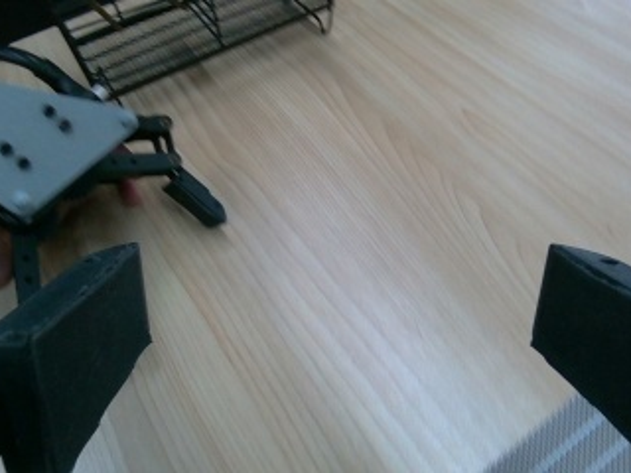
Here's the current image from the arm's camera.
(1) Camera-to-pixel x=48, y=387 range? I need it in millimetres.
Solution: 59
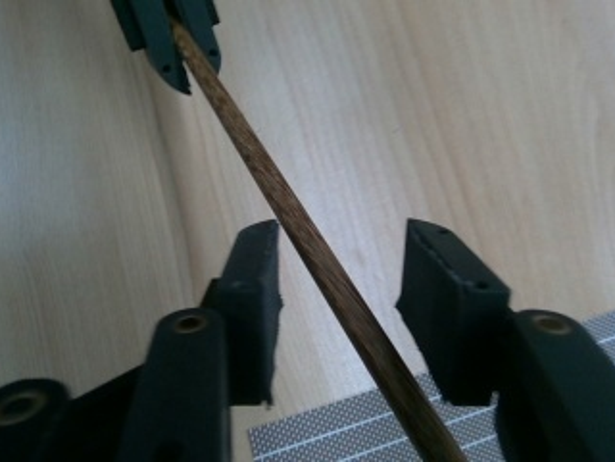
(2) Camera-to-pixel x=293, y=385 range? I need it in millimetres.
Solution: 187
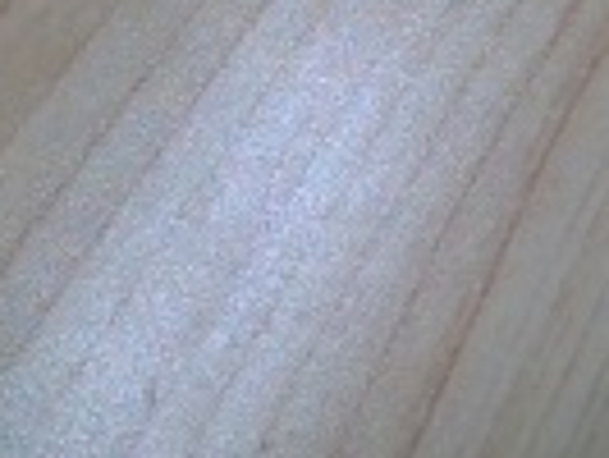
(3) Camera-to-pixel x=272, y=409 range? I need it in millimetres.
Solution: 96
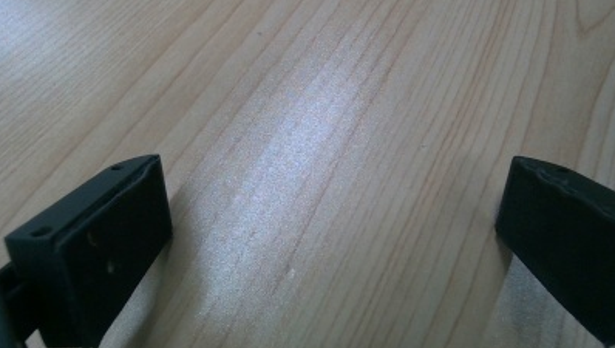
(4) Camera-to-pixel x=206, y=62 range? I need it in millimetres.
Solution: 117
